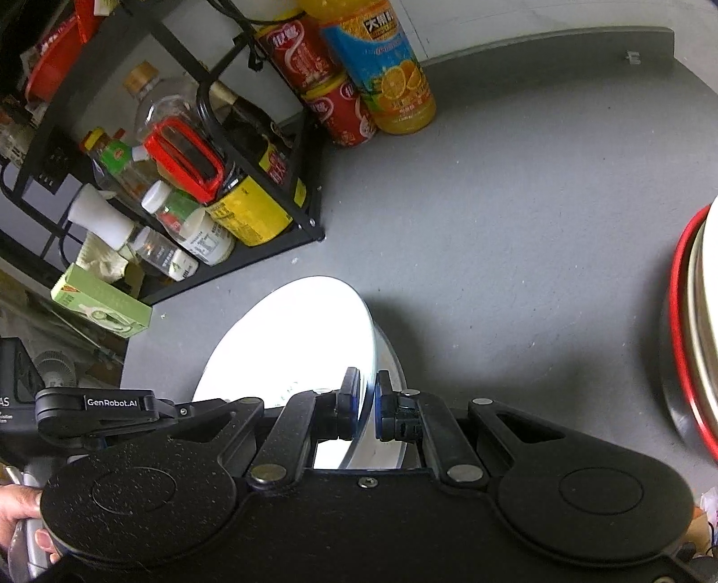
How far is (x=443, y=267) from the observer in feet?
0.899

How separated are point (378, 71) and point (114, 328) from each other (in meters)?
0.550

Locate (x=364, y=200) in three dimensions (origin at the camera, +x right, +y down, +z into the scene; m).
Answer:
(-0.006, -0.102, 0.350)

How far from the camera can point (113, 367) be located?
1.113 m

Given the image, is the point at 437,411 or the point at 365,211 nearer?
the point at 437,411

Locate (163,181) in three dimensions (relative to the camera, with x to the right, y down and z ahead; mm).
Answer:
(-247, -136, 327)

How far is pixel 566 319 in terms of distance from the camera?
0.692ft

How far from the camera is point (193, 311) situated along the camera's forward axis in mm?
406

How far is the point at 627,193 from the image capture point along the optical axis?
221mm

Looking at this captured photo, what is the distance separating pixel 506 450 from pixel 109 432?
0.705ft

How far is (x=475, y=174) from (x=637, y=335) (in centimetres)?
20.9

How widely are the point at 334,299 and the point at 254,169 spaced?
16.1 cm

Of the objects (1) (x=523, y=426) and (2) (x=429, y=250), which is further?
(2) (x=429, y=250)

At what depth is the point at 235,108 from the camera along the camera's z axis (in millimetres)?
315

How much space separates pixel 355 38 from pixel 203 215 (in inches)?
10.49

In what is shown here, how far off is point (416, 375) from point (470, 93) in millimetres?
356

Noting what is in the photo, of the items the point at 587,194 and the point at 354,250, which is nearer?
the point at 587,194

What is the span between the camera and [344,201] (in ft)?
1.195

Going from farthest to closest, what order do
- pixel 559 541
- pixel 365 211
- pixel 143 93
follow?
pixel 365 211 > pixel 143 93 > pixel 559 541

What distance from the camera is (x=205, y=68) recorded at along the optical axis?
0.683 feet

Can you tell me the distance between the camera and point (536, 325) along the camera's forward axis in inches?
8.64

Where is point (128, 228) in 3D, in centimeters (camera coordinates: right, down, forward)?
(-33.6, -9.3, 36.9)

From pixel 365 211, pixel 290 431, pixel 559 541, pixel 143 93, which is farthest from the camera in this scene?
pixel 365 211
